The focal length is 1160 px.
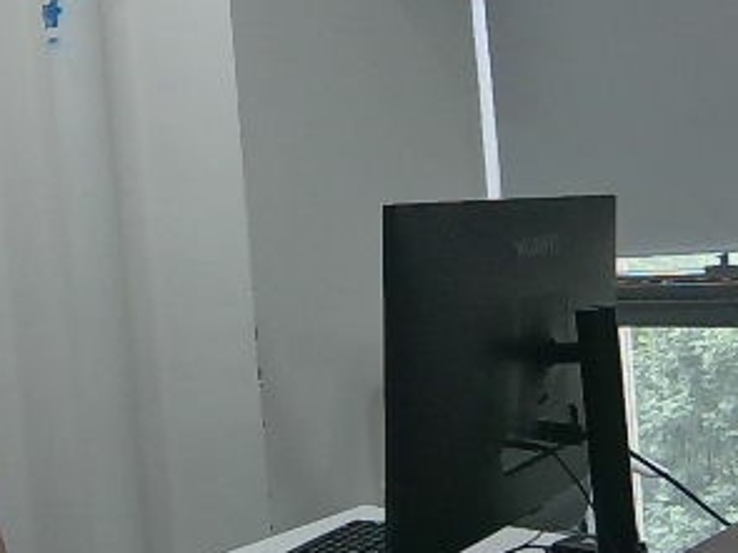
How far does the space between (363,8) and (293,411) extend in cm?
92.3

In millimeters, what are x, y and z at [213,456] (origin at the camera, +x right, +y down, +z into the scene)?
(-321, 374, 2408)

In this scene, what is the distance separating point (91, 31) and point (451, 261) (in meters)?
1.66

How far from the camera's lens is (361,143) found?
259.4cm

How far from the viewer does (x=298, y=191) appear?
7.992 feet

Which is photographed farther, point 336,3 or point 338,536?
point 336,3

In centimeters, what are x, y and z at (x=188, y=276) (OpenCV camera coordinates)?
(-37.4, 0.0, 241.7)

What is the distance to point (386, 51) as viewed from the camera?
267.6cm

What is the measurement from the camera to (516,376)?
113.6 cm

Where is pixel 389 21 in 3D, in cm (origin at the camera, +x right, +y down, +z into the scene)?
(4.6, -58.9, 268.1)

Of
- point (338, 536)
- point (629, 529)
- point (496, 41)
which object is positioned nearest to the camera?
point (629, 529)

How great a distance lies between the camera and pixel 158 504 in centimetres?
251.6

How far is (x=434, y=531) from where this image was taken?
101.4cm

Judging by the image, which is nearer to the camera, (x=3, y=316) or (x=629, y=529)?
(x=629, y=529)

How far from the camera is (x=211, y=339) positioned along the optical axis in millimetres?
2393

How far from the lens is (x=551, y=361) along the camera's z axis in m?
1.20

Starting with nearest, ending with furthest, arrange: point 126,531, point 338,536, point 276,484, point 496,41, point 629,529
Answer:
point 629,529 < point 338,536 < point 276,484 < point 126,531 < point 496,41

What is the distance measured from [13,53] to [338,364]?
1.00 metres

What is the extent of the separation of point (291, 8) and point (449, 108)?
21.84 inches

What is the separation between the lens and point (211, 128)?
7.744ft

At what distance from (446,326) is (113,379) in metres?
1.61

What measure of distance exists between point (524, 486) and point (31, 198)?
1709mm

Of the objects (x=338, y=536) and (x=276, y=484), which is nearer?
(x=338, y=536)
